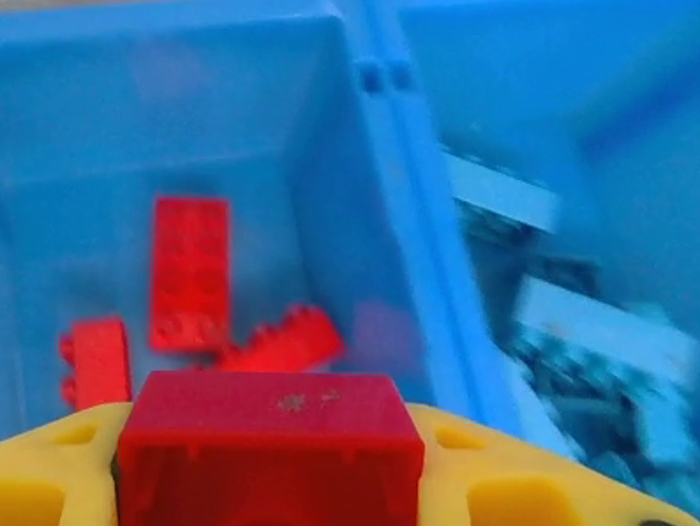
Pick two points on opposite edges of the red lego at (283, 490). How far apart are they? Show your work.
Real span: about 2.9 cm
Opposite edges: (117, 490), (417, 490)
Span in pixels = 417 - 117 = 300 px
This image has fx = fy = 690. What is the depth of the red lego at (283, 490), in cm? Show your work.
Distance from the camera = focal length * real span / span in pixels = 690 * 2.9 / 300 = 6.7 cm
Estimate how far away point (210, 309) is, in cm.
27.8
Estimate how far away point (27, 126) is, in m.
0.26
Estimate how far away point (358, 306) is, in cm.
24.9
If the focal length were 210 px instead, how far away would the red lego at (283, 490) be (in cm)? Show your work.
Distance from the camera = focal length * real span / span in pixels = 210 * 2.9 / 300 = 2.0 cm
